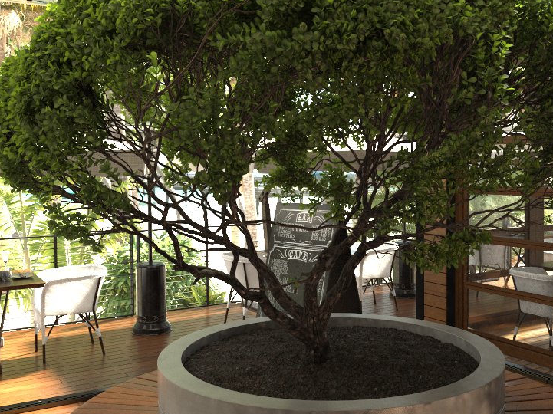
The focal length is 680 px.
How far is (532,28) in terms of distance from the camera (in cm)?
217

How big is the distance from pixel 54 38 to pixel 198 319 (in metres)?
5.85

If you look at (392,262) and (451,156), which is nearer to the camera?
(451,156)

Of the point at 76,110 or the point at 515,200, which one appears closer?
the point at 76,110

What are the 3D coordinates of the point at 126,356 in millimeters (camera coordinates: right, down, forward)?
(-1367, 1360, 6330)

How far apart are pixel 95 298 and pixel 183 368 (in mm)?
3539

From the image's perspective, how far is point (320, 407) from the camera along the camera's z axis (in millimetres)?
2497

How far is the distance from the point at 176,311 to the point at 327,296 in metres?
5.37

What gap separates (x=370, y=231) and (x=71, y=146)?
38.4 inches

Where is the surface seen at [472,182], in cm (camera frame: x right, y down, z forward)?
(58, -7, 200)

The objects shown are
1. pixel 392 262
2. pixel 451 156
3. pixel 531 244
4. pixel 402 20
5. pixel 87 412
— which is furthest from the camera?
pixel 392 262

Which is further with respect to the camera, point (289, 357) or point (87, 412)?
point (87, 412)

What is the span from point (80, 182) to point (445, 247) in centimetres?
115

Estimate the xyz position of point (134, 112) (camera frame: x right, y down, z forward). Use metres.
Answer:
(-0.79, -0.53, 3.85)

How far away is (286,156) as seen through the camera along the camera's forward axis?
4199mm

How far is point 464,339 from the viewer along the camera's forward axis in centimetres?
340

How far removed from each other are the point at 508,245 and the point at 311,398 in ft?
12.2

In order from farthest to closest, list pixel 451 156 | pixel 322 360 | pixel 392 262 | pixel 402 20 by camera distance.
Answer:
pixel 392 262, pixel 322 360, pixel 451 156, pixel 402 20

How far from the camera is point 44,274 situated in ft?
21.6

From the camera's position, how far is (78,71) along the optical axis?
208cm

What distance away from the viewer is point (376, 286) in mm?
9612

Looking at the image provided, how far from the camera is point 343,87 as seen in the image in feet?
5.99

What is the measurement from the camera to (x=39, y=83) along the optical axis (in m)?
2.13
